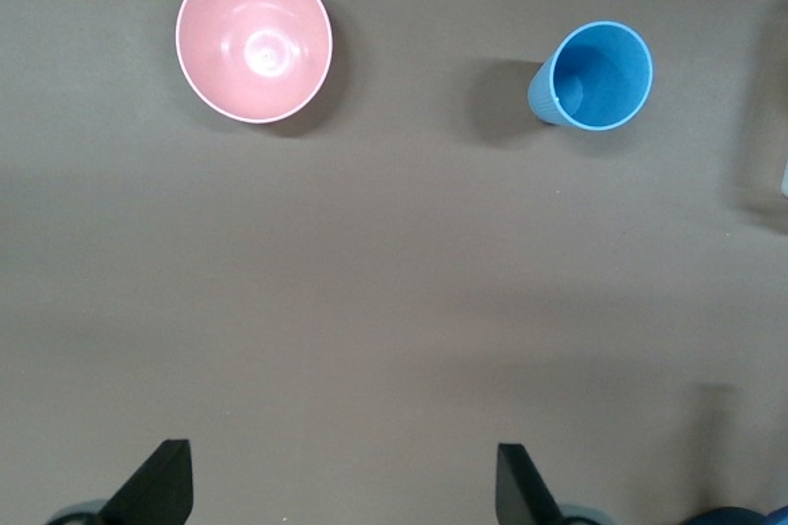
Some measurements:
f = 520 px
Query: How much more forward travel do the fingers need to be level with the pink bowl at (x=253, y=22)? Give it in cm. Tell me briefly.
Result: Estimated 35.4 centimetres.
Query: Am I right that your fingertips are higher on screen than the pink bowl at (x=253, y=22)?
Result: No.
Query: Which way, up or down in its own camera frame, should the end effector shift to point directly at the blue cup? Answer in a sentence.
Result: Nudge it up.
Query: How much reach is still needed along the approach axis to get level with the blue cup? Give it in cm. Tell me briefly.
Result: The blue cup: 34.4 centimetres.
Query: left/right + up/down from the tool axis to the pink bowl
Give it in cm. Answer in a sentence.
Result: Move 10.8 centimetres left and 24.9 centimetres up to align with the pink bowl.
